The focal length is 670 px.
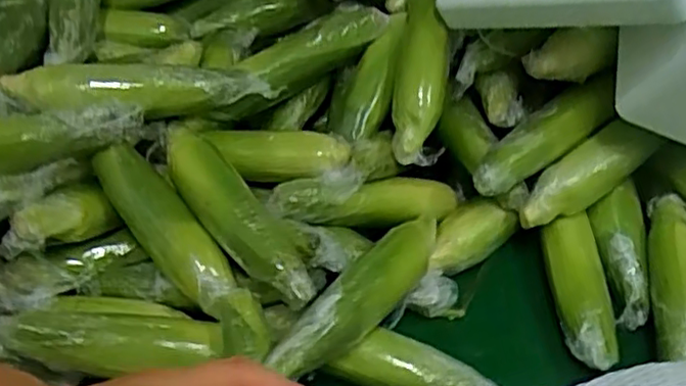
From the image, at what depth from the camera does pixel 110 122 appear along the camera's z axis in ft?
2.117

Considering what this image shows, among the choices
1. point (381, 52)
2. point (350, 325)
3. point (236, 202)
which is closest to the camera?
point (350, 325)

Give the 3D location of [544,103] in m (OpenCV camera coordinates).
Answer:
(0.219, -0.097, 0.726)

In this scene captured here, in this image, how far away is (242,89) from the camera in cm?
68.6

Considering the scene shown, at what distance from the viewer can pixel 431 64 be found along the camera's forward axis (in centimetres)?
72.7

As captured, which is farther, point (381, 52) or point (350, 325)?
point (381, 52)

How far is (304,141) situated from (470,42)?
218 millimetres

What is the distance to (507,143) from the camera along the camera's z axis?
0.684 metres

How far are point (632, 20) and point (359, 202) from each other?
0.987 ft

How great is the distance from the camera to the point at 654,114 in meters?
0.615

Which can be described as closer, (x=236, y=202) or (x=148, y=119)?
(x=236, y=202)

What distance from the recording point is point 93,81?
0.649 meters

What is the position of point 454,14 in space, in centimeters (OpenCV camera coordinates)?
(11.6, -18.6, 69.4)

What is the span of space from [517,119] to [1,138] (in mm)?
520

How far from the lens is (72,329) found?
1.801 feet

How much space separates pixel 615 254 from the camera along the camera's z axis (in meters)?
0.691

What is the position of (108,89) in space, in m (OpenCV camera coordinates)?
(-0.229, -0.101, 0.652)

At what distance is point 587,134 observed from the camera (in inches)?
27.66

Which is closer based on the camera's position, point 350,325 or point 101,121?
point 350,325

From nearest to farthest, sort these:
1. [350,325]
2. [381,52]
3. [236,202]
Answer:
[350,325] < [236,202] < [381,52]

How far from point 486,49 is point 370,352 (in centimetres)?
34.9

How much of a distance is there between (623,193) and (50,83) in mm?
600

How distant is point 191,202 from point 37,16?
31.4 cm
